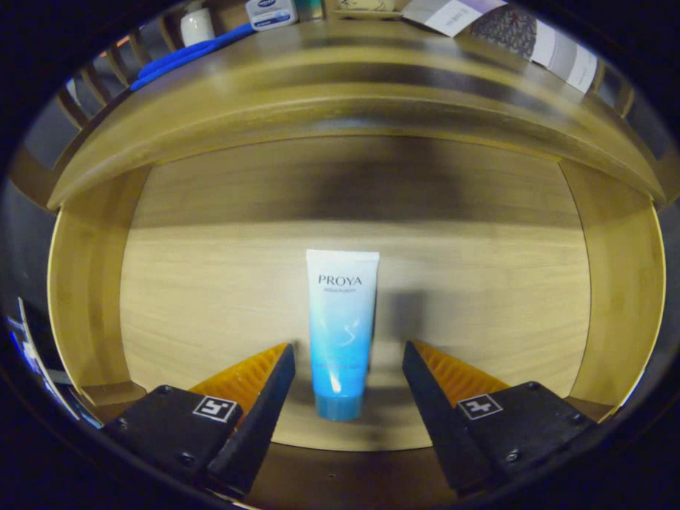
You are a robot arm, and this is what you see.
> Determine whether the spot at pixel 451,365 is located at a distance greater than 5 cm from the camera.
yes
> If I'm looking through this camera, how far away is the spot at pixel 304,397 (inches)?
5.2 in
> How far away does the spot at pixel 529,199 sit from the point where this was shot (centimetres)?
13.7 cm
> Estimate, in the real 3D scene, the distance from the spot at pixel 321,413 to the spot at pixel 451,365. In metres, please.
0.086 m
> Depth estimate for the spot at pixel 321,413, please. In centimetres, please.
11.6 cm
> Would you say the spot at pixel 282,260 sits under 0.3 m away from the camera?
yes
